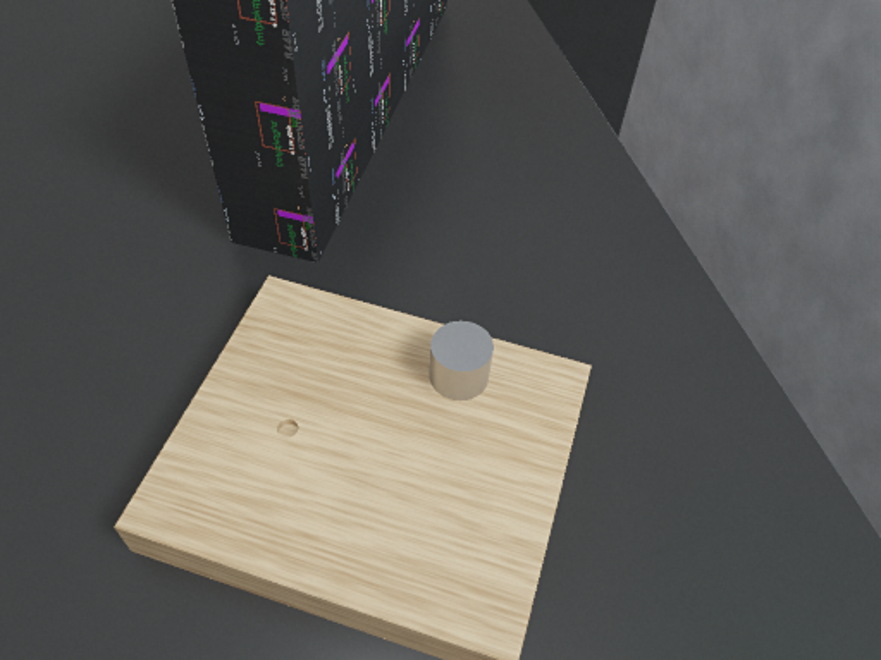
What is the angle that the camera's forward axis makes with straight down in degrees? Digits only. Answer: 38
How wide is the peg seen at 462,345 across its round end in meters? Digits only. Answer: 0.025
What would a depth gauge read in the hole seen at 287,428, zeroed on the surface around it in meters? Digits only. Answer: 0.004
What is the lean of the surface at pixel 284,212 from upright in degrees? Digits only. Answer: 0
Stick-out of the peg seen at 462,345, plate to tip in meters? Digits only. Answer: 0.021
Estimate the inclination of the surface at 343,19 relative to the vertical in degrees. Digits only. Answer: 0
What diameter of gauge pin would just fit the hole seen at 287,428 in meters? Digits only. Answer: 0.008
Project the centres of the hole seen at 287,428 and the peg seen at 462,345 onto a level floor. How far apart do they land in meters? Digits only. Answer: 0.074
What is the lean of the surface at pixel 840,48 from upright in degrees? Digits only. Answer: 0
